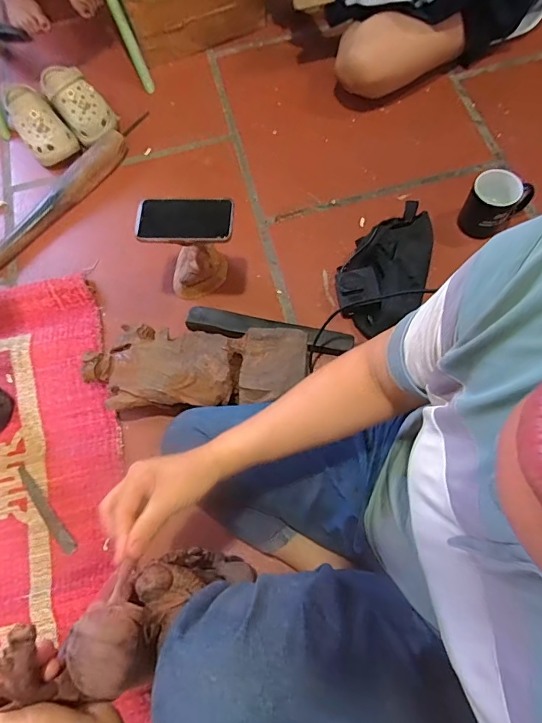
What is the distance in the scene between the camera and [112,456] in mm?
731

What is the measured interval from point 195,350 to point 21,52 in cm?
97.9

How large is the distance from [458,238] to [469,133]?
10.51 inches

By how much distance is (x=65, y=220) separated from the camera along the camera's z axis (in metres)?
0.886

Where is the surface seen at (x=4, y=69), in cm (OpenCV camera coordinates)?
(-65.5, -71.5, 105.9)

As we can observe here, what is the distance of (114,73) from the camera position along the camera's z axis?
101.6cm

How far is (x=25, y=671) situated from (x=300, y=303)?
0.653m

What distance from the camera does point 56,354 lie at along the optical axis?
800mm

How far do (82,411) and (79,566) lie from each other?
25.1 centimetres

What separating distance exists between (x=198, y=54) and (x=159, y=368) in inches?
30.79

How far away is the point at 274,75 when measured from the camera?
1007mm

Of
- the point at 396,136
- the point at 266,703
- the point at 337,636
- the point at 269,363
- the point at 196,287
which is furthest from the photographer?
the point at 396,136

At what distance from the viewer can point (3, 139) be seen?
98.5cm

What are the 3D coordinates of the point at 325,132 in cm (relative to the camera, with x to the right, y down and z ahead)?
(11.6, -48.3, 90.9)

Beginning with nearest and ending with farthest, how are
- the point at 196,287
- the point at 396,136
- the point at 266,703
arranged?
the point at 266,703 → the point at 196,287 → the point at 396,136

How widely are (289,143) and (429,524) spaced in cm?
85.5

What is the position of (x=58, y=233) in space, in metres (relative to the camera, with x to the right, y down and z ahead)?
(-0.435, -0.261, 0.883)

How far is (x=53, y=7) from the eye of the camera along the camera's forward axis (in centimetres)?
109.0

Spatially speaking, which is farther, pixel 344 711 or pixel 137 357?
pixel 137 357

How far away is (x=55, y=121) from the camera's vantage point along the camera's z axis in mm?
910

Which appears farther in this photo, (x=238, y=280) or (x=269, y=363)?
(x=238, y=280)

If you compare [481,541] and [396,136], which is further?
[396,136]

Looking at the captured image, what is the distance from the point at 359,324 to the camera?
0.761 metres
